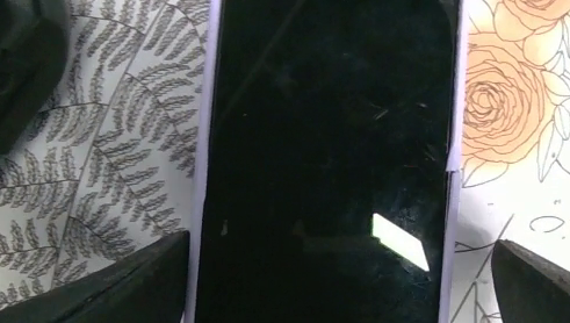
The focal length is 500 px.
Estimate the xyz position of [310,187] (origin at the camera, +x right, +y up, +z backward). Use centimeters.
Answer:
(0.8, -0.8, -14.7)

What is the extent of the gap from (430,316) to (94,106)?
0.12 meters

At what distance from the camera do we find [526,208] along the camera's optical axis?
0.15m

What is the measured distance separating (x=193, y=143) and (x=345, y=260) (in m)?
0.06

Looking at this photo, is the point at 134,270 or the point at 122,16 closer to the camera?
the point at 134,270

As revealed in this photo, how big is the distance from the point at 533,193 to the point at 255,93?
0.298 feet

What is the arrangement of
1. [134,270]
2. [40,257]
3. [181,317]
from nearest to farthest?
[134,270] < [181,317] < [40,257]

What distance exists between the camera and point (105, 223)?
0.524 feet

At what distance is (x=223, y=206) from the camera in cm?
14.9

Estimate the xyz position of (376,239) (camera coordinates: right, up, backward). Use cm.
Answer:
(2.7, -2.3, -14.3)

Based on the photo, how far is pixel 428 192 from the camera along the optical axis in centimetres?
14.3

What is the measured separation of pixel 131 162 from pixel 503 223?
0.12 meters

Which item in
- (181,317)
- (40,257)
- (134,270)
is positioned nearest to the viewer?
(134,270)

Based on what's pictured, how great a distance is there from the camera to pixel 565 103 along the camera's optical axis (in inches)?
5.85

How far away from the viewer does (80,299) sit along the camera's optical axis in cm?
10.0

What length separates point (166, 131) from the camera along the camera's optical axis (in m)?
0.16

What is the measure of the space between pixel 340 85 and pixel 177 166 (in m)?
0.06

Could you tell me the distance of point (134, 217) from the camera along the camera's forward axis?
159 mm

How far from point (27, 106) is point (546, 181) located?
0.503ft

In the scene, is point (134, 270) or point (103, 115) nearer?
point (134, 270)

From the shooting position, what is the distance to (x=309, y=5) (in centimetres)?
15.1

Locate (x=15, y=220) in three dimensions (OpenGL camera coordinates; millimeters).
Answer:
(-81, -18, -163)

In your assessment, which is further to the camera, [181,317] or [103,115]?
[103,115]
